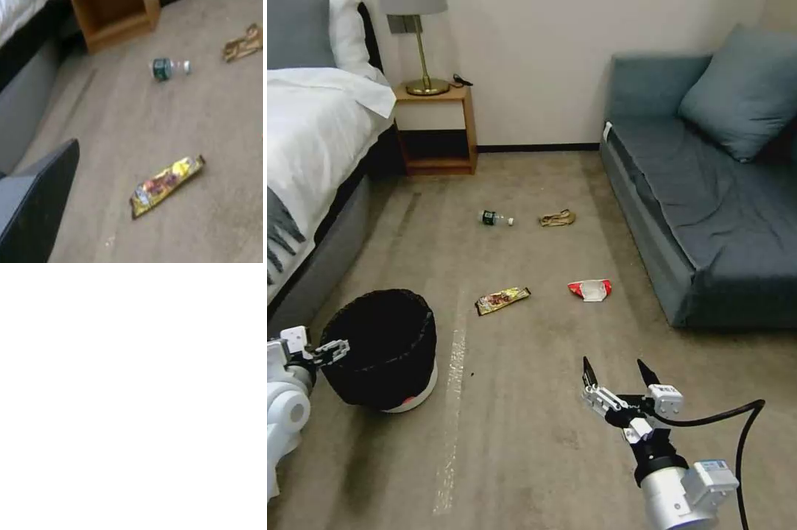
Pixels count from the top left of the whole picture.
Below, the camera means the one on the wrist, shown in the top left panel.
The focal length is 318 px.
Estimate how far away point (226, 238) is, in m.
0.648
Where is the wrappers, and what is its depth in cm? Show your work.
Pixel: (166, 186)
Opposite edges: (157, 174), (171, 193)
Size in pixels = √((171 - 157)² + (193 - 174)²) = 24 px
Real size ≈ 6.3 cm
Depth = focal length · real size / size in pixels = 318 · 6.3 / 24 = 83.5 cm
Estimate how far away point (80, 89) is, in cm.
150.0
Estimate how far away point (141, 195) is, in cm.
81.3
